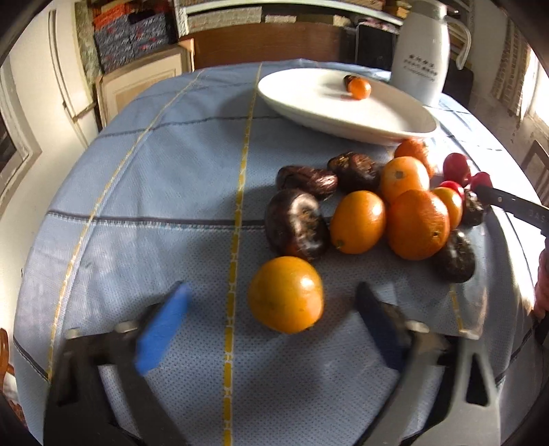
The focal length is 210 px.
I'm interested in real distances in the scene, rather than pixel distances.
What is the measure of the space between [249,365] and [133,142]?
0.968 ft

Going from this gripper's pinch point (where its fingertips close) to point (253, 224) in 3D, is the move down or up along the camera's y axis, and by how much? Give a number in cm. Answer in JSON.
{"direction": "up", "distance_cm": 3.6}

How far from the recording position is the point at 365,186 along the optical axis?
149mm

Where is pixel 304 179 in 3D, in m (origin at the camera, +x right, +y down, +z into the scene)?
(0.021, -0.030, 0.131)

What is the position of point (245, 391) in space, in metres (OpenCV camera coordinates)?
(-0.014, 0.086, 0.084)

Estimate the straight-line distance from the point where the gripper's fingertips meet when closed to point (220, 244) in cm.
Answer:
4.2

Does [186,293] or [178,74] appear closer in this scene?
[186,293]

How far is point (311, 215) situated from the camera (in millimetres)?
119

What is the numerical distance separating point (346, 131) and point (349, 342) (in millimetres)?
172

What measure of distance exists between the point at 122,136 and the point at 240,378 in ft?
1.14

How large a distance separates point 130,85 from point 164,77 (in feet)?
0.73

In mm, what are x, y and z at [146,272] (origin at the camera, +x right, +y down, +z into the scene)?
(-87, 32, 126)

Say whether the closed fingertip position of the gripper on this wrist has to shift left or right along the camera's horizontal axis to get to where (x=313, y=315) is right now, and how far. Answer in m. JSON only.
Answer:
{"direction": "right", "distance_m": 0.019}

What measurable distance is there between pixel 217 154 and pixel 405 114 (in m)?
0.29

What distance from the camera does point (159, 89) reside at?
375 mm

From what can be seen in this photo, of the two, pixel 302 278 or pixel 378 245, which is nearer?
pixel 302 278

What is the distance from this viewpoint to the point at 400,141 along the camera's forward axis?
0.548ft

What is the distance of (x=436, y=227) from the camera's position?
0.319ft

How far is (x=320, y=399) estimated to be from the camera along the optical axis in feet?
0.26

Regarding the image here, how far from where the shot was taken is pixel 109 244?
13.8cm

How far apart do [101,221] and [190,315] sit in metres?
0.14

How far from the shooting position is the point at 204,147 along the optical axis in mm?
207

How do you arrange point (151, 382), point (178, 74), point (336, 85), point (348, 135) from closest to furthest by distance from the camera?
point (151, 382)
point (348, 135)
point (336, 85)
point (178, 74)

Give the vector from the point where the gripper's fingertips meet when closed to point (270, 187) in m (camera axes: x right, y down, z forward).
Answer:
(-0.001, -0.066, 0.038)

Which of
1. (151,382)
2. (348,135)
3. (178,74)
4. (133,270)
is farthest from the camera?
(178,74)

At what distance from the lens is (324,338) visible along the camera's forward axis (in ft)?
0.33

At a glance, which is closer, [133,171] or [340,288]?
[340,288]
